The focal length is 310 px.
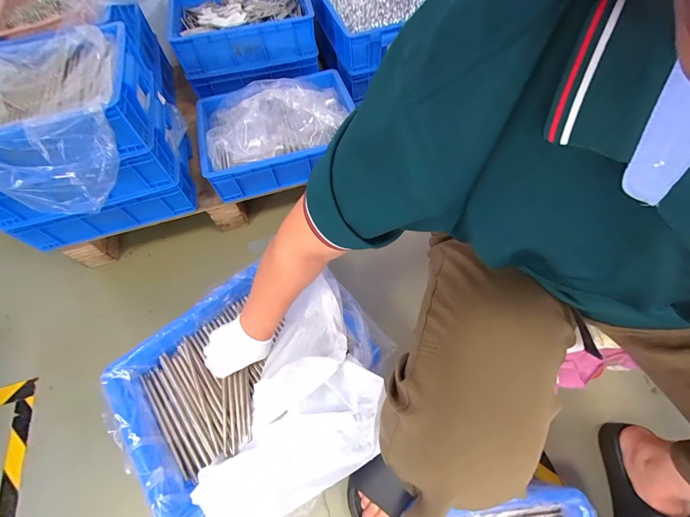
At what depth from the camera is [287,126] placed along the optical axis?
0.77m

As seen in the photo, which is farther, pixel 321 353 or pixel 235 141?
pixel 235 141

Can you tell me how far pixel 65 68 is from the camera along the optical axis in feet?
1.98

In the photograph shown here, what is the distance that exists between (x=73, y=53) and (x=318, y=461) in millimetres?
863

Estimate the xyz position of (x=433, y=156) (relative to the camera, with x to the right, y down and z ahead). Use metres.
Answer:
(0.058, -0.067, 0.203)

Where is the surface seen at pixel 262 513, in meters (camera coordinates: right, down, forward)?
(-0.113, 0.347, 0.422)

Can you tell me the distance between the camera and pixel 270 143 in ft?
2.42

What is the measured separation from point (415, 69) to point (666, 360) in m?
0.48

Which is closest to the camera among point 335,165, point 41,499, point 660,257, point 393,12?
point 660,257

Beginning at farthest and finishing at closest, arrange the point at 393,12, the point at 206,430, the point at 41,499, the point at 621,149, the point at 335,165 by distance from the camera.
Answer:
the point at 393,12 → the point at 41,499 → the point at 206,430 → the point at 335,165 → the point at 621,149

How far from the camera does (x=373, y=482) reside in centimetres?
57.1

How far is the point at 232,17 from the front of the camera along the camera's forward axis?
933mm

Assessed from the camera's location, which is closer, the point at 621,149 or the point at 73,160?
the point at 621,149

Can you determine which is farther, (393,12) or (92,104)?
(393,12)

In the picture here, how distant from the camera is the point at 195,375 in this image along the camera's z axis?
57.9 cm

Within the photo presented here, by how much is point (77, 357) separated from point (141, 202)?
42.4cm

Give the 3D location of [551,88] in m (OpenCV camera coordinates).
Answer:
(0.104, -0.086, 0.157)

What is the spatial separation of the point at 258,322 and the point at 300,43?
831 mm

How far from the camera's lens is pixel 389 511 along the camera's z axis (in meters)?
0.55

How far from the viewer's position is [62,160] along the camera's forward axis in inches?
21.49

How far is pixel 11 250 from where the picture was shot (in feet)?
2.65

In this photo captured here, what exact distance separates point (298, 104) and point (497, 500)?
0.82 meters

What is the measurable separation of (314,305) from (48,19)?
2.574 feet
